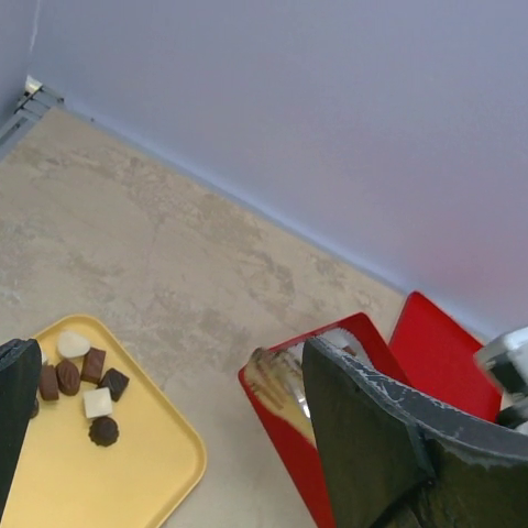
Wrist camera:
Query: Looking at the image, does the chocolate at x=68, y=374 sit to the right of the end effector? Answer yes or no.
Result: No
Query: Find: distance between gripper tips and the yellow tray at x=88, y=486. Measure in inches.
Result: 13.8 inches
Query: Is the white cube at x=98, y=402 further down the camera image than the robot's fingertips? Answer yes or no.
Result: Yes
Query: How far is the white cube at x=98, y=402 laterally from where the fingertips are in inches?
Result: Left 3.4 inches
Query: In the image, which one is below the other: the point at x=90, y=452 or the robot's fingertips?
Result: The point at x=90, y=452
